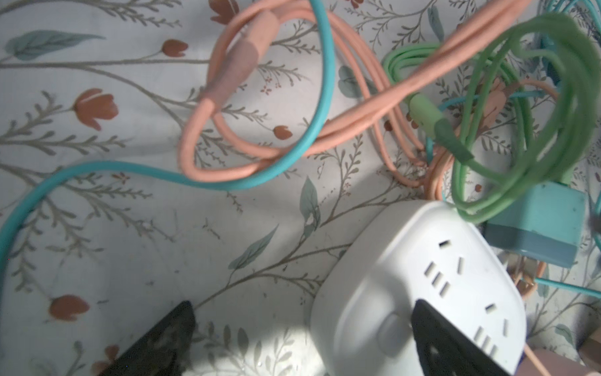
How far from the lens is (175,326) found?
0.08m

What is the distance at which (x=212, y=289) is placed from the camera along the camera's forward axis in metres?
0.10

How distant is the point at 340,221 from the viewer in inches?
4.95

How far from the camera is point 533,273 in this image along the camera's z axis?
0.17m

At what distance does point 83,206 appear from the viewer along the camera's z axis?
91mm

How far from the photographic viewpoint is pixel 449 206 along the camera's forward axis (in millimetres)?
107

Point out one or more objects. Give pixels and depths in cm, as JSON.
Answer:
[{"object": "white socket", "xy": [431, 290], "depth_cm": 9.9}, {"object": "floral mat", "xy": [120, 228], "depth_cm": 9.4}]

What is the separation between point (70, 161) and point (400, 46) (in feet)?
0.61

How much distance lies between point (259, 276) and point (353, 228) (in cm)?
5.6

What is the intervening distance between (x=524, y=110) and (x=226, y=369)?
25.4cm

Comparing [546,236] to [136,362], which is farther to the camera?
[546,236]

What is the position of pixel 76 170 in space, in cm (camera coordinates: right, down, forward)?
(-9.0, -0.7, 9.1)

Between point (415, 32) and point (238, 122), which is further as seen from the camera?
point (415, 32)

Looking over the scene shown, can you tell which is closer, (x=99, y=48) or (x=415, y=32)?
(x=99, y=48)

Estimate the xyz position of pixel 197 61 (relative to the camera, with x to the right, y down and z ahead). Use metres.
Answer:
(-0.050, -0.057, 0.108)

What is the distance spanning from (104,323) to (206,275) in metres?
0.04

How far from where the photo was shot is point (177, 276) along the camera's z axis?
0.10 m

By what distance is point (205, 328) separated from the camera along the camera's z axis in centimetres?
10.1
